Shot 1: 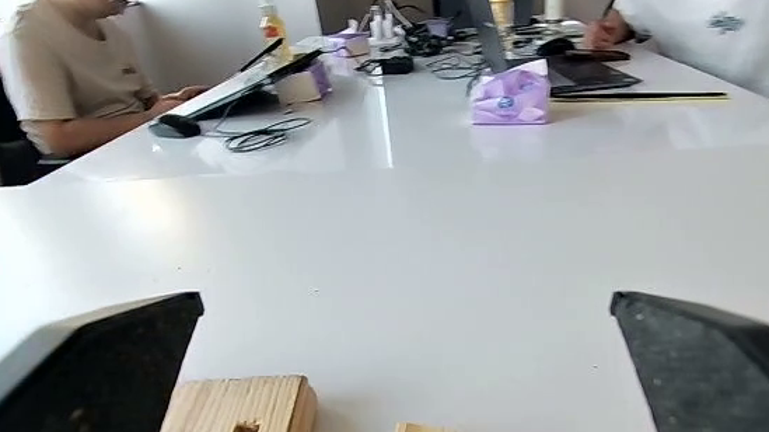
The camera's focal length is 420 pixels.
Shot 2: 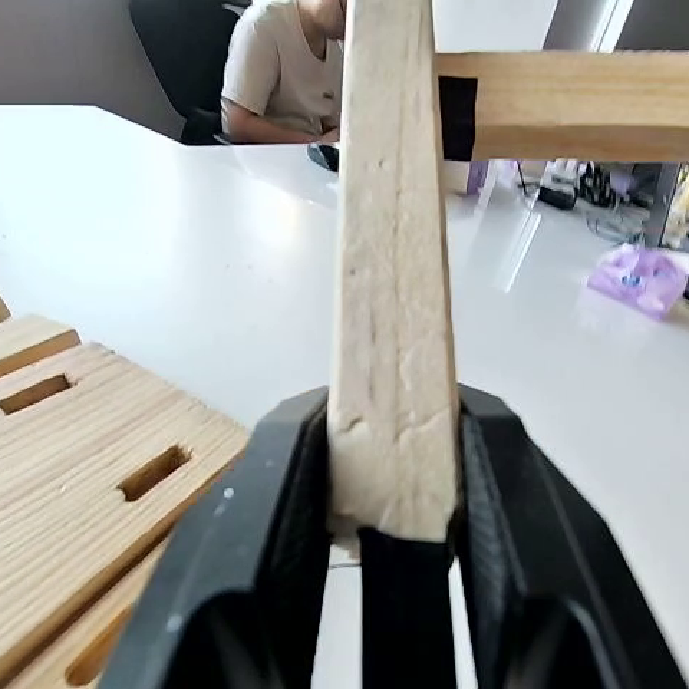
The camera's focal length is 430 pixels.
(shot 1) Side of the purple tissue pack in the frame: right.
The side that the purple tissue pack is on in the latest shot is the right.
